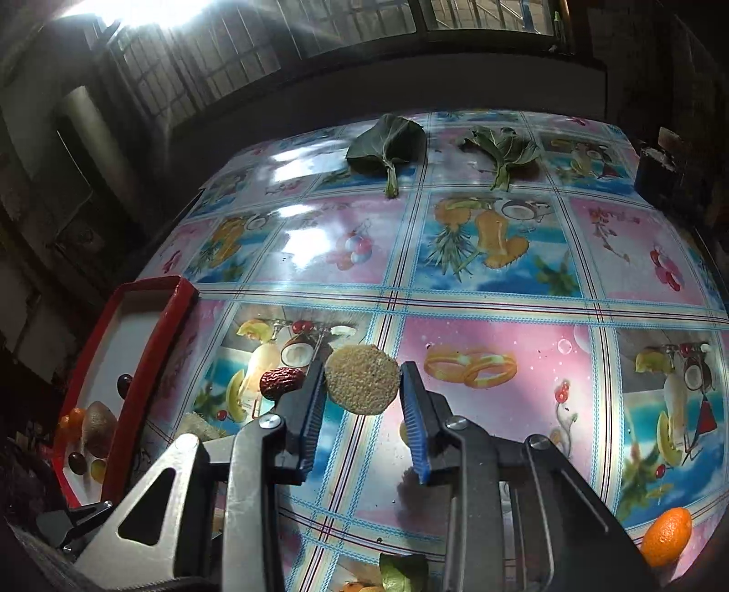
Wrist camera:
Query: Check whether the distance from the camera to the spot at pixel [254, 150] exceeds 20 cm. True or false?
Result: true
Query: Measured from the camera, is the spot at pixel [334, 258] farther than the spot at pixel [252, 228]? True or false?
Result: false
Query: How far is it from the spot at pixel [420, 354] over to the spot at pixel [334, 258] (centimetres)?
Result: 11.4
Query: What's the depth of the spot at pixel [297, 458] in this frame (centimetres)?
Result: 6.9
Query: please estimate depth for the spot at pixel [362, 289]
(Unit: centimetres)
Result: 20.4
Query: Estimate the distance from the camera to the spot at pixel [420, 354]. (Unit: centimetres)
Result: 16.1
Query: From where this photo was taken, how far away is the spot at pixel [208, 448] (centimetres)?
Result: 6.9
